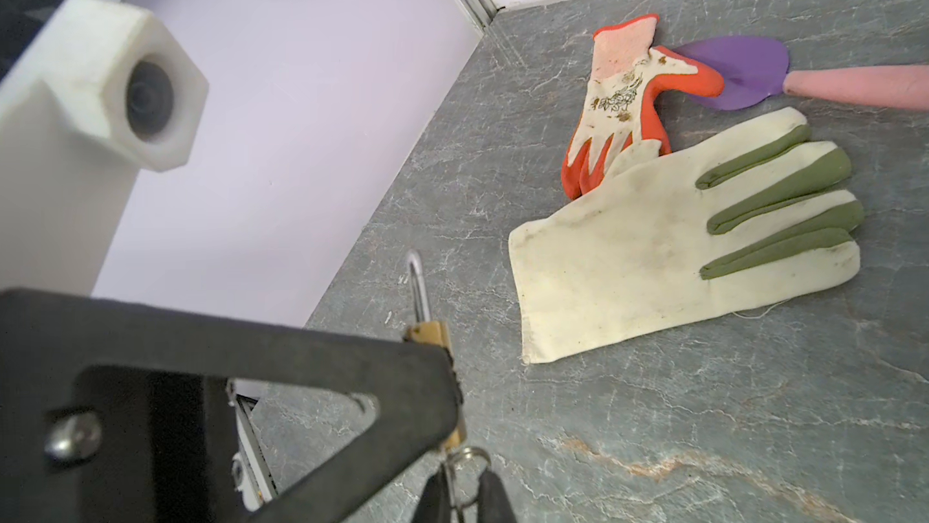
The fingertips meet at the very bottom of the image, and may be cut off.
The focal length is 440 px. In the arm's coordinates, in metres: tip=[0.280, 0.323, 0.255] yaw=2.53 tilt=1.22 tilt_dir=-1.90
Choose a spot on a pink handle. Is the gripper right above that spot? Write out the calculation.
Pink handle: pixel (909, 87)
Going straight down, the gripper lands at: (457, 498)
Error right in the picture ≈ 0.193 m
Error up in the picture ≈ 0.216 m
Picture right, in the arm's axes = (cos(yaw), sin(yaw)) = (cos(2.53), sin(2.53)) = (-0.819, 0.574)
Picture up, in the arm's axes = (-sin(yaw), cos(yaw)) = (-0.574, -0.819)
Move = error right · picture right + error up · picture up = 0.193 · (-0.819, 0.574) + 0.216 · (-0.574, -0.819) = (-0.282, -0.066) m
Goal = tip + move = (0.280, 0.323) + (-0.282, -0.066) = (-0.002, 0.257) m
Length of the move = √((-0.282)² + (-0.066)²) = 0.290 m
Lined up (within 0.02 m)? 0.290 ≥ 0.02, so no
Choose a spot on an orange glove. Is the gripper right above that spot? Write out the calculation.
Orange glove: pixel (638, 71)
Going straight down, the gripper lands at: (457, 498)
Error right in the picture ≈ 0.062 m
Error up in the picture ≈ 0.371 m
Picture right, in the arm's axes = (cos(yaw), sin(yaw)) = (cos(2.53), sin(2.53)) = (-0.819, 0.574)
Picture up, in the arm's axes = (-sin(yaw), cos(yaw)) = (-0.574, -0.819)
Move = error right · picture right + error up · picture up = 0.062 · (-0.819, 0.574) + 0.371 · (-0.574, -0.819) = (-0.264, -0.268) m
Goal = tip + move = (0.280, 0.323) + (-0.264, -0.268) = (0.016, 0.055) m
Length of the move = √((-0.264)² + (-0.268)²) = 0.376 m
Lined up (within 0.02 m)? 0.376 ≥ 0.02, so no
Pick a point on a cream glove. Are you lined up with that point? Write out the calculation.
Cream glove: pixel (711, 230)
Going straight down, the gripper lands at: (457, 498)
Error right in the picture ≈ 0.064 m
Error up in the picture ≈ 0.190 m
Picture right, in the arm's axes = (cos(yaw), sin(yaw)) = (cos(2.53), sin(2.53)) = (-0.819, 0.574)
Picture up, in the arm's axes = (-sin(yaw), cos(yaw)) = (-0.574, -0.819)
Move = error right · picture right + error up · picture up = 0.064 · (-0.819, 0.574) + 0.190 · (-0.574, -0.819) = (-0.161, -0.119) m
Goal = tip + move = (0.280, 0.323) + (-0.161, -0.119) = (0.119, 0.204) m
Length of the move = √((-0.161)² + (-0.119)²) = 0.200 m
Lined up (within 0.02 m)? 0.200 ≥ 0.02, so no
